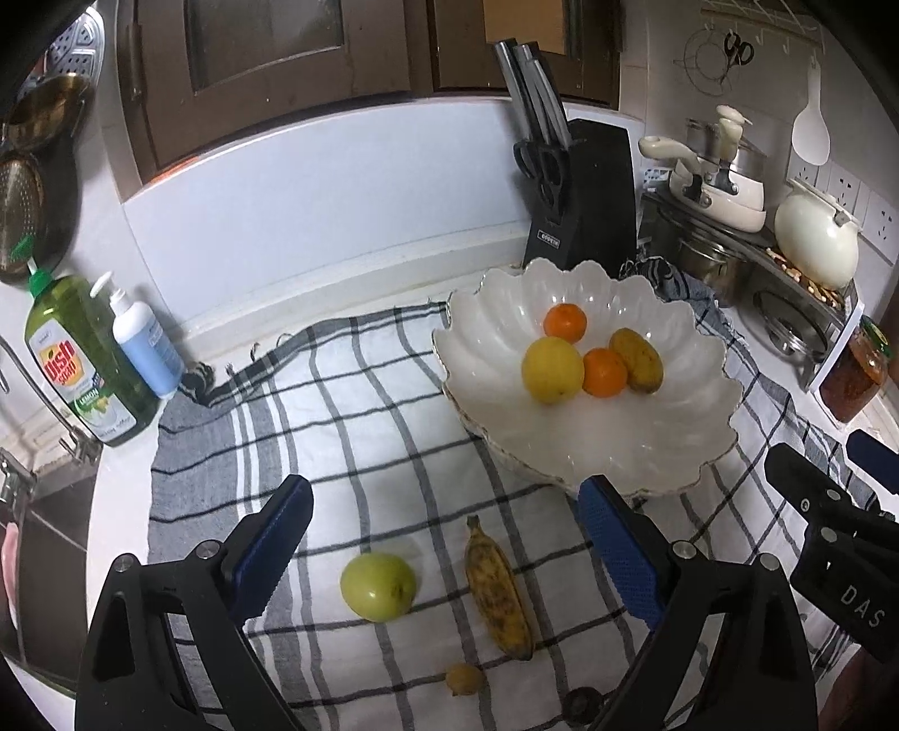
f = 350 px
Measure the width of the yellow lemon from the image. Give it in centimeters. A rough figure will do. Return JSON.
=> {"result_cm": 5}
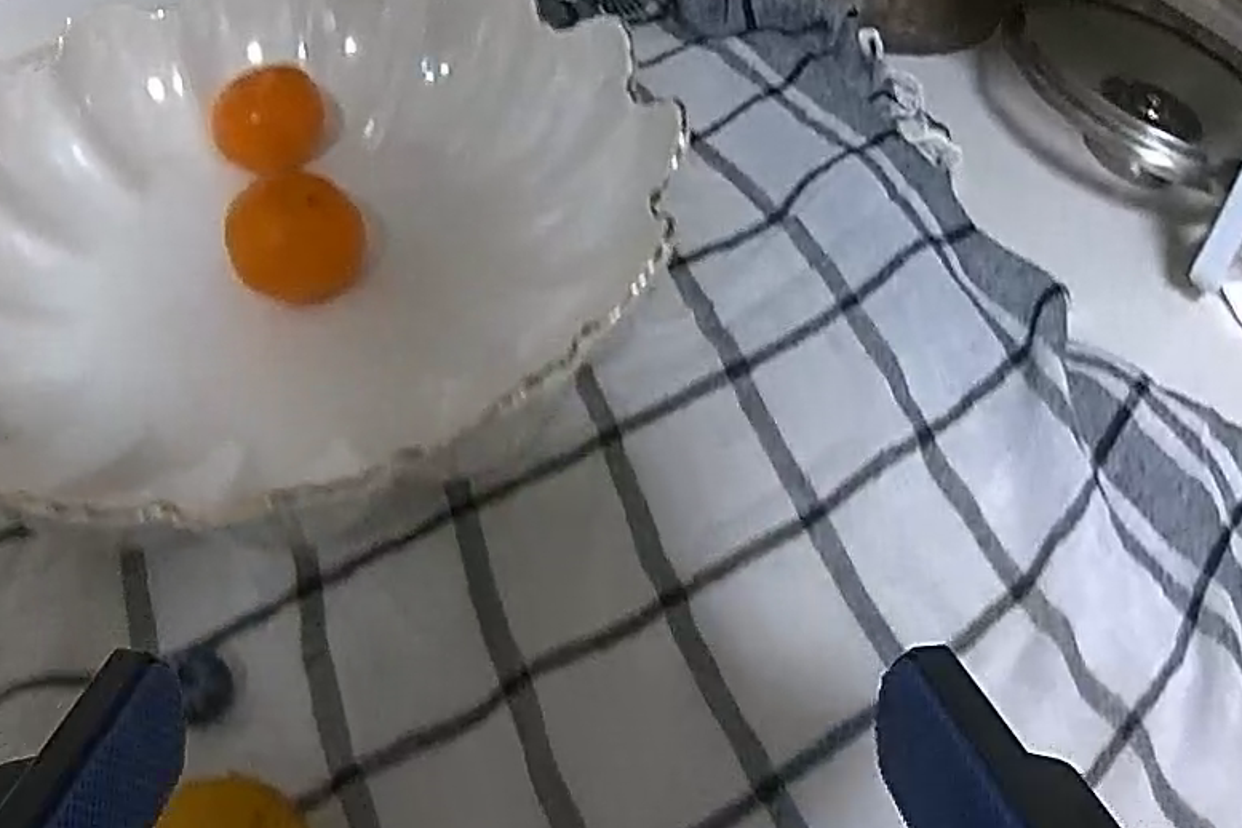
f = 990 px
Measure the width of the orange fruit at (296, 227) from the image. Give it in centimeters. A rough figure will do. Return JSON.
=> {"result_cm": 5}
